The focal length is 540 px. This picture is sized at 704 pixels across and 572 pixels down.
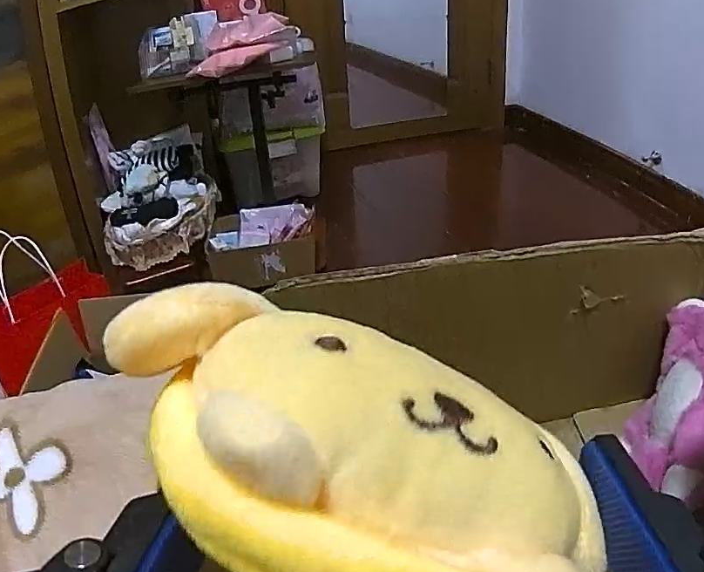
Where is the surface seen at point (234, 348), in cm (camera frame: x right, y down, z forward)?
(-2.0, 1.1, 9.0)

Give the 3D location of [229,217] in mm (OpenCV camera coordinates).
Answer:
(-293, -163, 1254)

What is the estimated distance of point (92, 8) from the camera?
108.7 centimetres

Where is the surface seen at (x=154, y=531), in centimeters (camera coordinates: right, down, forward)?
(-3.4, 4.1, 8.0)

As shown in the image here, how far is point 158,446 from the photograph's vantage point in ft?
0.27

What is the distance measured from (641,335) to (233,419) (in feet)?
0.77

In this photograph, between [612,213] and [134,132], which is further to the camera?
[612,213]

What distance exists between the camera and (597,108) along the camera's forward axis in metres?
1.62

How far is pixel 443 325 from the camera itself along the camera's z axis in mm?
230

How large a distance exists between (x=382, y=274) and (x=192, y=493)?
5.90 inches

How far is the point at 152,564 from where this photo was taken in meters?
0.07

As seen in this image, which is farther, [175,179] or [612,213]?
[612,213]

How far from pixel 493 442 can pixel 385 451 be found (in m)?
0.02

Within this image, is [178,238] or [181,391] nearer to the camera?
[181,391]

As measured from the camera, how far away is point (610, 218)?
4.796 ft

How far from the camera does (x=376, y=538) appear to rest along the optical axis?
0.243 feet

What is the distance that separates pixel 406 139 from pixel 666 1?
1112 millimetres

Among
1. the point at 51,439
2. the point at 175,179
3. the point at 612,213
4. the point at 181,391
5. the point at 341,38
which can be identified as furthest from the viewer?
the point at 341,38

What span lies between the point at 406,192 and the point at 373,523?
1.62m

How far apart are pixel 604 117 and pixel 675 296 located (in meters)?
1.63

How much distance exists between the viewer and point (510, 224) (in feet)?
4.77

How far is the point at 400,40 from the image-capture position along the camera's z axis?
6.033ft

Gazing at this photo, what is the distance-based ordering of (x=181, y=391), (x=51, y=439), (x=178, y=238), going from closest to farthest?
(x=181, y=391)
(x=51, y=439)
(x=178, y=238)
